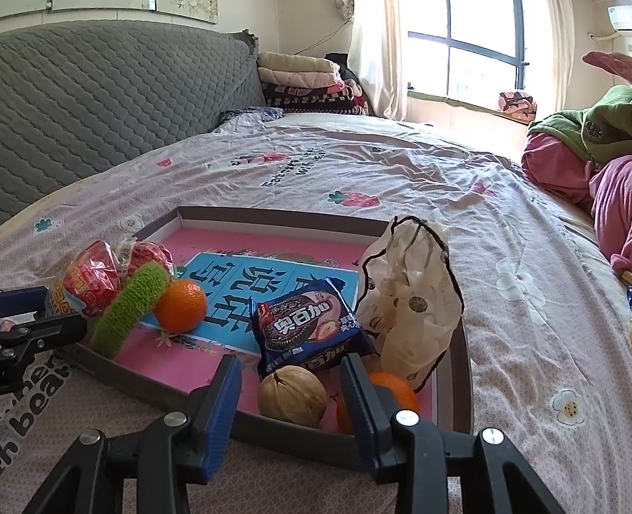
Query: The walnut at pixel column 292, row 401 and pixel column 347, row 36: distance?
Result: ~287.7 centimeters
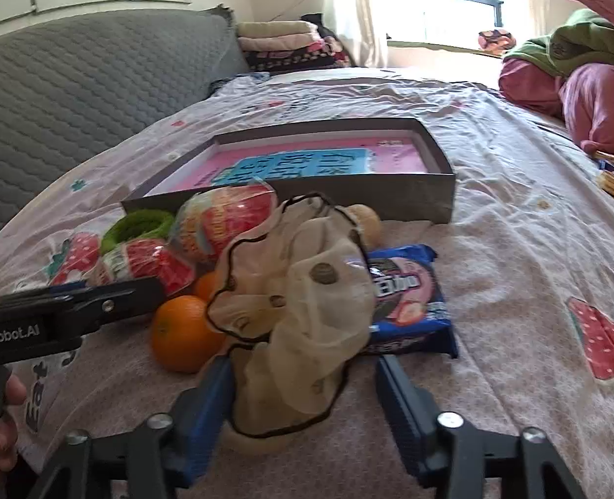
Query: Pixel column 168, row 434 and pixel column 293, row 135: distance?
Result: ~41.4 centimeters
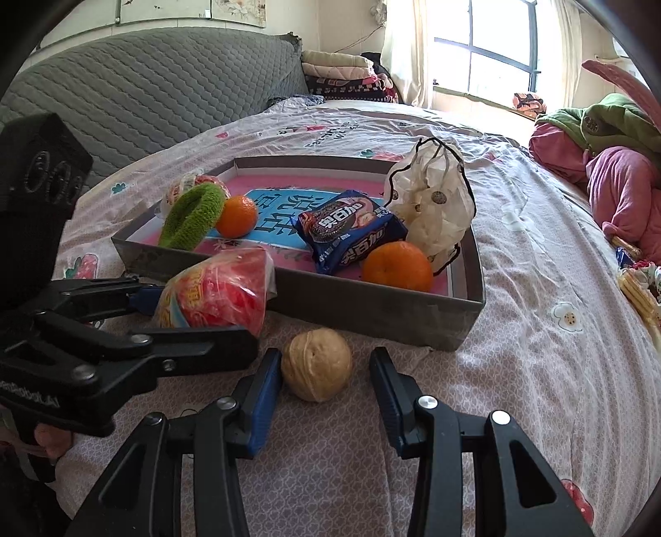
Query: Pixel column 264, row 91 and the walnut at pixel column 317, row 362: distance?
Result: ~147.6 centimeters
